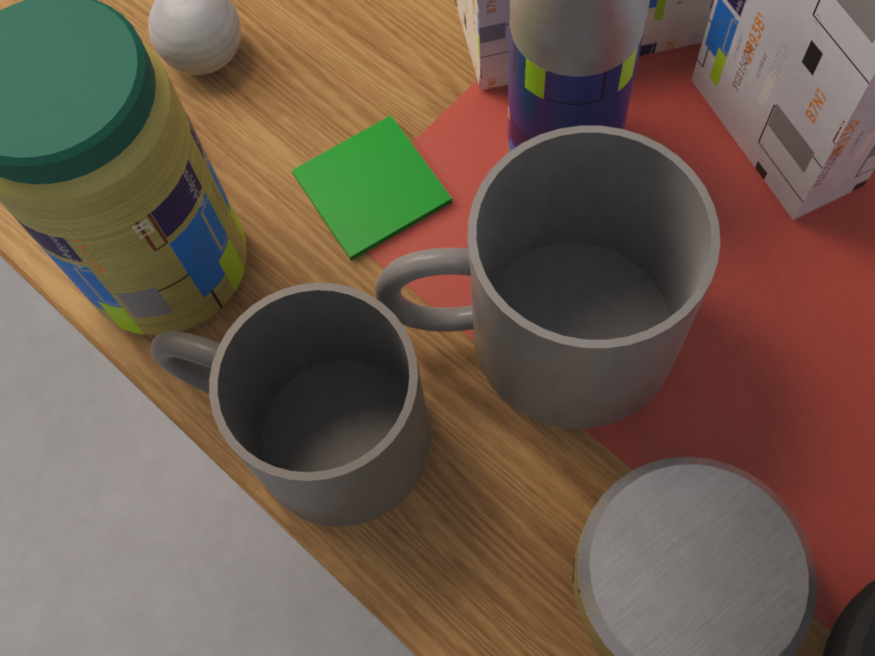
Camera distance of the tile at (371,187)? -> 469 millimeters
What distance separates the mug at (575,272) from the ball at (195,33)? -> 205 millimeters
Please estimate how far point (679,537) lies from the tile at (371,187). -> 207 millimeters
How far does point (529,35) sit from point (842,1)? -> 109 millimeters
